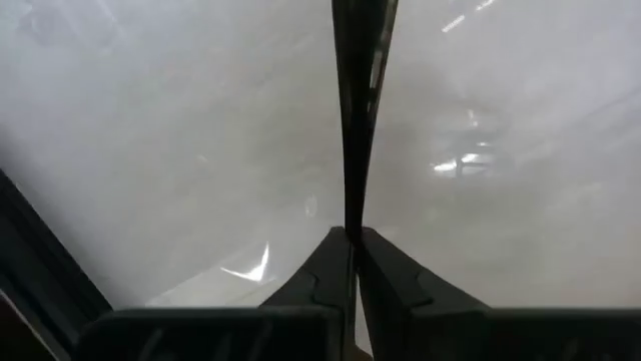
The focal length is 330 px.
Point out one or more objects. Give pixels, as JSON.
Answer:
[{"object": "dark fork", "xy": [359, 110]}]

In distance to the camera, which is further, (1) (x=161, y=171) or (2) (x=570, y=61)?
(1) (x=161, y=171)

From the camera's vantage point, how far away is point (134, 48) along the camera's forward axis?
0.423 ft

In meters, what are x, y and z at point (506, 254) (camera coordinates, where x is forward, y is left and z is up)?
(0.128, -0.073, -0.028)

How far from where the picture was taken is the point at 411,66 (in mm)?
117

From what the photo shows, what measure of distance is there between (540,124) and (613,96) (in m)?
0.024

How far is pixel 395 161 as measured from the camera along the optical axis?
125mm

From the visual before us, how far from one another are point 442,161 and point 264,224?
0.076 meters

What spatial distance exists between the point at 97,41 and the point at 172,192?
0.068 m

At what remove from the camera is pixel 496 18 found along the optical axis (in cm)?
10.9

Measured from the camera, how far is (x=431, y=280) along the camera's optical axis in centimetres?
6.8

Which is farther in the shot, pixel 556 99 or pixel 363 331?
pixel 363 331

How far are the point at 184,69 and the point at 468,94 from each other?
109mm

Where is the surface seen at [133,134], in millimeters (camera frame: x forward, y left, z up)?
(137, 81, 21)

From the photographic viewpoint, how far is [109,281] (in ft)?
0.512

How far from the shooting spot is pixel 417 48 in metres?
0.115

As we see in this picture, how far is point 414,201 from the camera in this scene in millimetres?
128

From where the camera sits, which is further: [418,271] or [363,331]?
[363,331]
